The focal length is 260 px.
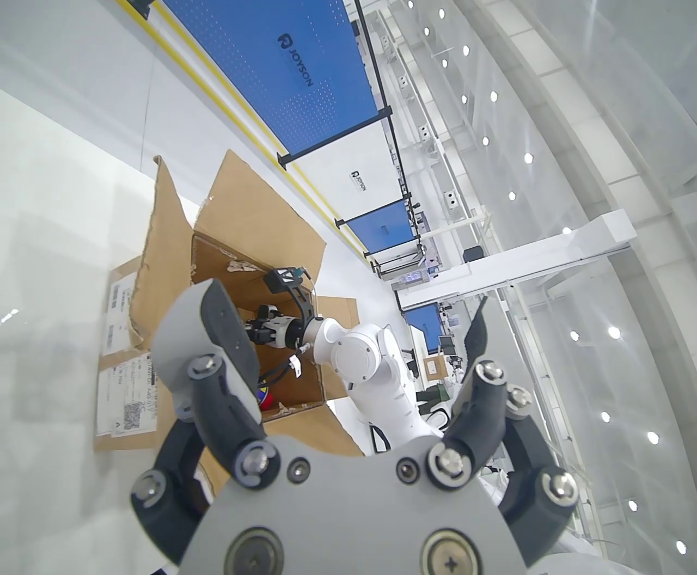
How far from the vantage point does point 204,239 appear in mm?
330

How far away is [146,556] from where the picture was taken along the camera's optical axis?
28.3 cm

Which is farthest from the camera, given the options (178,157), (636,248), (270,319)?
(636,248)

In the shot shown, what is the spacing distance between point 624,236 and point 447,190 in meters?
4.372

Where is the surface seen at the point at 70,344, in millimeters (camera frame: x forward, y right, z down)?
(286, -338, 68)

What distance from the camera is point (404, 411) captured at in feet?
1.321

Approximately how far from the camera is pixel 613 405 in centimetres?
583.0

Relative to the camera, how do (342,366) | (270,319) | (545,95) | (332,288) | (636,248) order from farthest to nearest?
(545,95)
(636,248)
(332,288)
(270,319)
(342,366)

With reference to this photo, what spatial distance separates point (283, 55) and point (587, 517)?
417.19 inches

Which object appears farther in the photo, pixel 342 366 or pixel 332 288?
pixel 332 288

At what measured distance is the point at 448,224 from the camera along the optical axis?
783.8 cm

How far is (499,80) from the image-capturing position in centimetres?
691.1

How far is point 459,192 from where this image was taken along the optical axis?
782.3 cm

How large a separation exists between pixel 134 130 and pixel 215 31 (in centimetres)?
98.7

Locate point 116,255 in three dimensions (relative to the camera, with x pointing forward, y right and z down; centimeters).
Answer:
(36.9, -35.6, -4.8)

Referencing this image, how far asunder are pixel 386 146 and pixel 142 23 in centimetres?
203.0

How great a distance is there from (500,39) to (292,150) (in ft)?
26.604

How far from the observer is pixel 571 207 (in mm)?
6432

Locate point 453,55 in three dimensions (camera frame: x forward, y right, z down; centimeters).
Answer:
(749.6, 291.5, -703.5)

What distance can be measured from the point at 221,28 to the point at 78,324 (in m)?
2.118

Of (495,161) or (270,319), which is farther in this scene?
(495,161)

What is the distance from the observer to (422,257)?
615.5 centimetres

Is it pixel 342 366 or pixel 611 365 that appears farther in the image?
pixel 611 365
